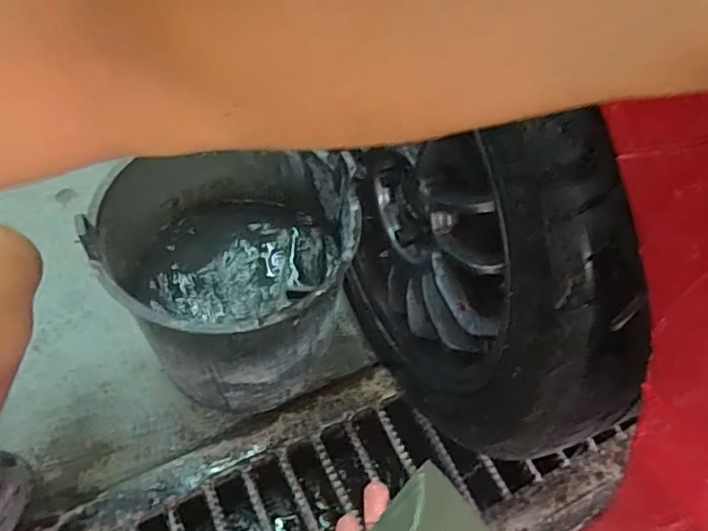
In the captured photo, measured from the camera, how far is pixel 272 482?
2.891 feet

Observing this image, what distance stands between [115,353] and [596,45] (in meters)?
0.813

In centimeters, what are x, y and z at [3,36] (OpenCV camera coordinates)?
(-9.0, -5.9, 14.7)

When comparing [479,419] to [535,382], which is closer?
[535,382]

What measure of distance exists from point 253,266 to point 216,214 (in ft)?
0.409

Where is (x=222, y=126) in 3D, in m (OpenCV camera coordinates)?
(-0.044, -0.046, 0.190)

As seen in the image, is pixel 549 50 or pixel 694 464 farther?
pixel 694 464

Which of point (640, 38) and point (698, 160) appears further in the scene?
point (698, 160)

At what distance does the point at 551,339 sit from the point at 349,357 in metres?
0.479

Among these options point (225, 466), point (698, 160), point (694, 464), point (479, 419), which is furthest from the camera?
point (225, 466)

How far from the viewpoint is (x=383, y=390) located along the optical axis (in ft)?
2.795

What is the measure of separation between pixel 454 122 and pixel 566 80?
39 millimetres

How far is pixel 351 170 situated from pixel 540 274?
0.993 feet

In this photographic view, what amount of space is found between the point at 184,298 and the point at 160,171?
0.554ft

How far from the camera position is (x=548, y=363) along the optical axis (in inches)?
17.78

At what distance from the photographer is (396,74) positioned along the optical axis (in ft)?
0.596

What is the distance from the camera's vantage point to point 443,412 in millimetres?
691

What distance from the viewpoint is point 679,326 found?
1.041 ft

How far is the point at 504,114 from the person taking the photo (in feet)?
0.660

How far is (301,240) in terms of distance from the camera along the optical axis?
0.772 metres

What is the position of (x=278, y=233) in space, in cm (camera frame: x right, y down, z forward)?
(-10.5, -4.4, 79.0)

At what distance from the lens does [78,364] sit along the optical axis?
83.5cm

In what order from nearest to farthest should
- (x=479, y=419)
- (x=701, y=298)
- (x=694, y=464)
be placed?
(x=701, y=298), (x=694, y=464), (x=479, y=419)
